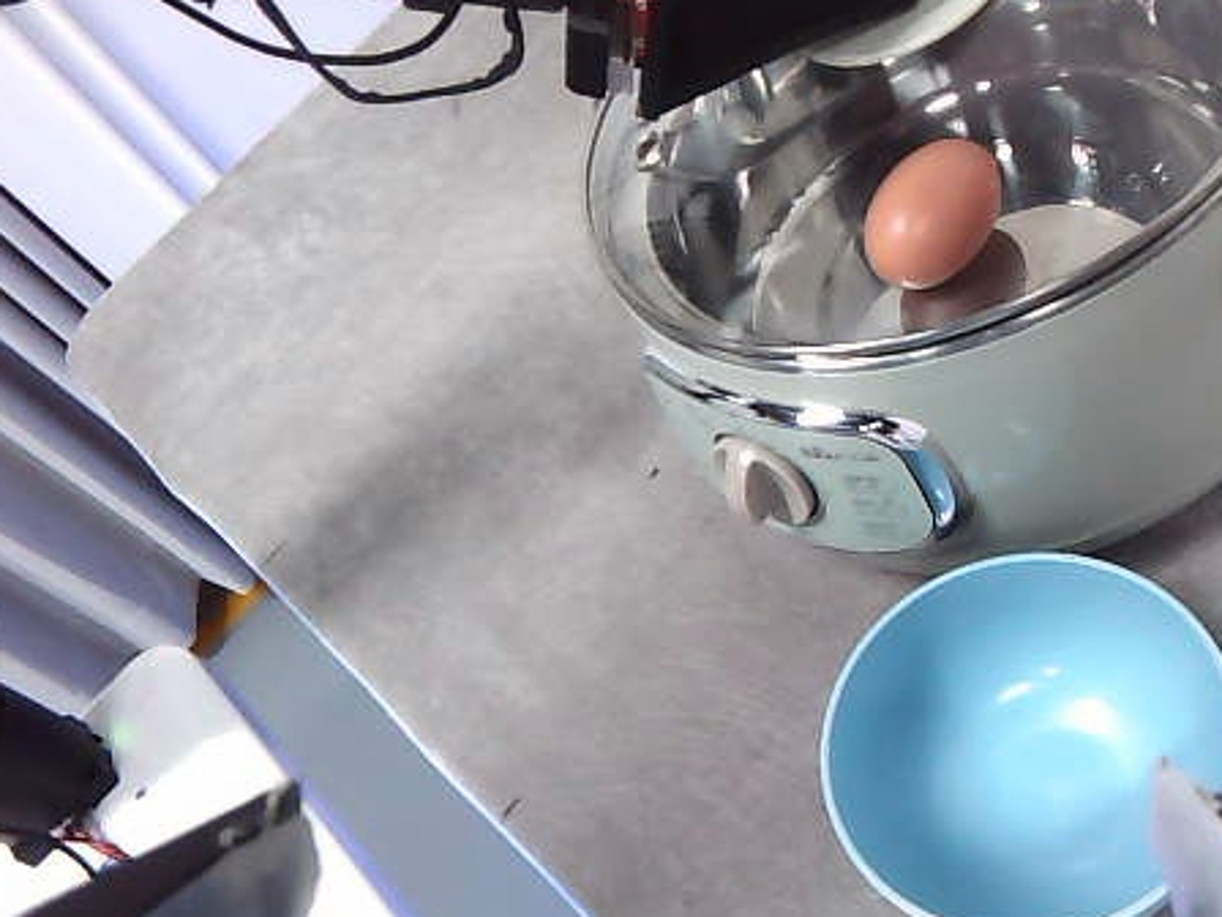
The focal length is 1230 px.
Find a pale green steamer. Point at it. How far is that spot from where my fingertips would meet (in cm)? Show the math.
Where the fingertips would meet: pixel (746, 815), depth ≈ 13.4 cm
Pale green steamer: pixel (1097, 446), depth ≈ 36.1 cm
Ahead = object depth - fingertip depth = 36.1 - 13.4 = 22.7 cm
Right of the fingertips ≈ 10.3 cm
Down from the fingertips ≈ -6.5 cm
Total distance = √(ahead² + right² + down²) = √(22.7² + 10.3² + (-6.5)²) = 25.8 cm
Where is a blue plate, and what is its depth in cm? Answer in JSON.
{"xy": [1029, 746], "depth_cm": 39.8}
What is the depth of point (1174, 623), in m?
0.356
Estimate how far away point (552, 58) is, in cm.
74.2
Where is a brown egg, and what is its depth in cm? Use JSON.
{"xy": [936, 211], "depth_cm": 43.0}
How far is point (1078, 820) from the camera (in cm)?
38.1
